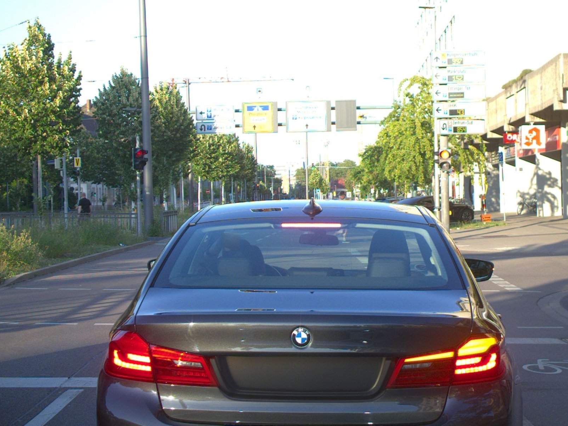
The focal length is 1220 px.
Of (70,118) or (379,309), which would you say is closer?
(379,309)

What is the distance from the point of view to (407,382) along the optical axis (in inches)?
180

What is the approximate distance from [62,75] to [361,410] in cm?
3122

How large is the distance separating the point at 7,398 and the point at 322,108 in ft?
218

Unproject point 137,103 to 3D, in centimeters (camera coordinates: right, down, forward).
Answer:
(-617, -460, 5133)

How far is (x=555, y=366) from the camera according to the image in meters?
10.8

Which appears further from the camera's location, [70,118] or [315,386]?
[70,118]

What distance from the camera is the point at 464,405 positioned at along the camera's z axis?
4.51 metres

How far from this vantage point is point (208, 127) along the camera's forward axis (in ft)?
247

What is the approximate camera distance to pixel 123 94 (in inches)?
2028

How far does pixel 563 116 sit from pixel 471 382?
52064 millimetres

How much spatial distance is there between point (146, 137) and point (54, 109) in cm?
1725

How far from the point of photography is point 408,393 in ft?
14.7

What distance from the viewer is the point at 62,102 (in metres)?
34.0

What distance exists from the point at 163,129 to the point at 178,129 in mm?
10041

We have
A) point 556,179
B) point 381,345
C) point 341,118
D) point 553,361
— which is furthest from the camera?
point 341,118

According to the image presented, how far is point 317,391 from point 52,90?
30681mm

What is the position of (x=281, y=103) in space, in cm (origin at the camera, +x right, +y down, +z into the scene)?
(-17, -674, 7509)

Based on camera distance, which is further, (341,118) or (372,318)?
(341,118)

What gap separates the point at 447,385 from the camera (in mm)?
4577

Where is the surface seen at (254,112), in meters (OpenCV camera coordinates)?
(-1.90, -6.36, 77.24)

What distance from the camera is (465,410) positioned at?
4.51 m

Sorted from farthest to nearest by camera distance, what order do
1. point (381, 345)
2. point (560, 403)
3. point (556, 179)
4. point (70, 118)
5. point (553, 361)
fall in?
point (556, 179)
point (70, 118)
point (553, 361)
point (560, 403)
point (381, 345)
